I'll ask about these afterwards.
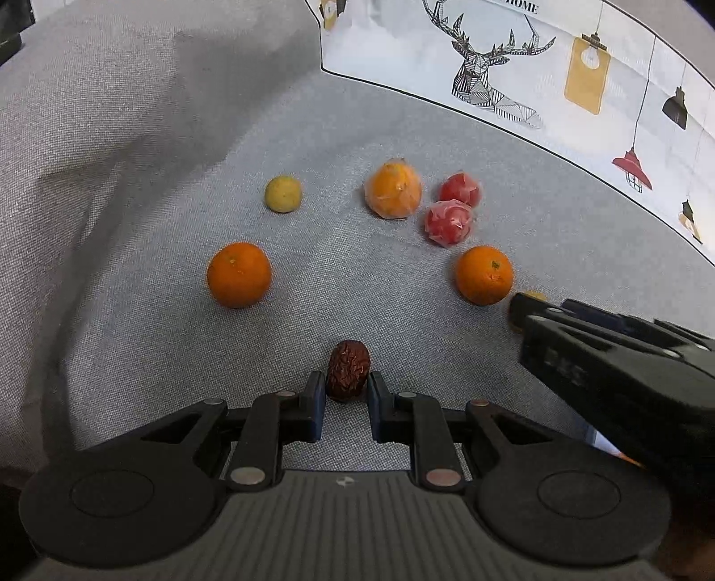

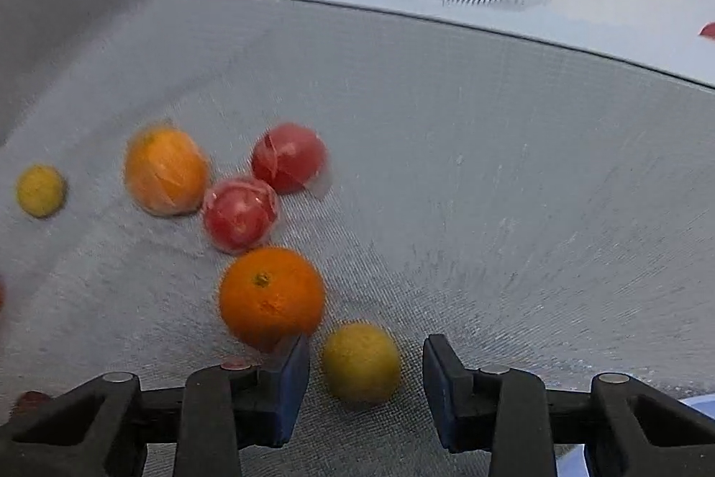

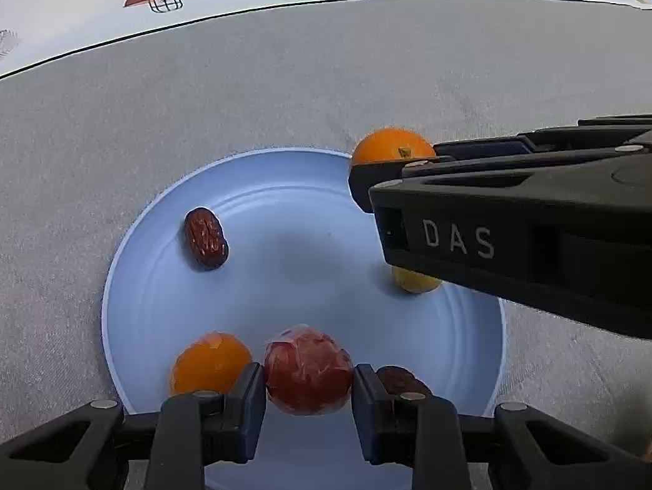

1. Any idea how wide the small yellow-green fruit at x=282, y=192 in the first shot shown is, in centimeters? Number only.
2.7
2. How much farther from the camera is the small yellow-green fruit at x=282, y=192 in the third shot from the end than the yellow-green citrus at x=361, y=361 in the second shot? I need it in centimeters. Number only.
4.6
